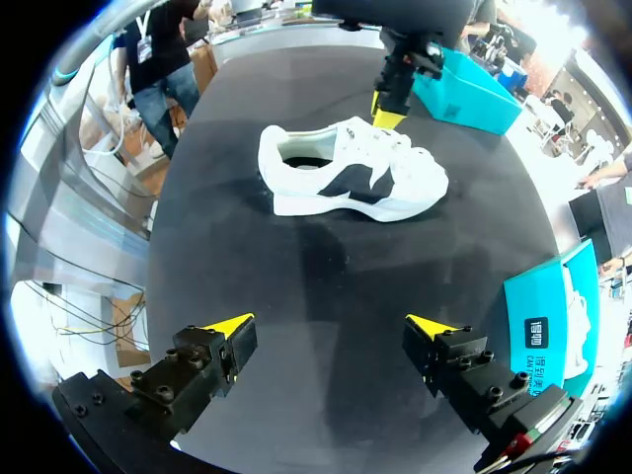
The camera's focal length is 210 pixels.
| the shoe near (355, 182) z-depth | 25 cm. |
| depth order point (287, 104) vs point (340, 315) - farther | Point (287, 104). |
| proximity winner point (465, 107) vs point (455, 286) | Point (455, 286). |
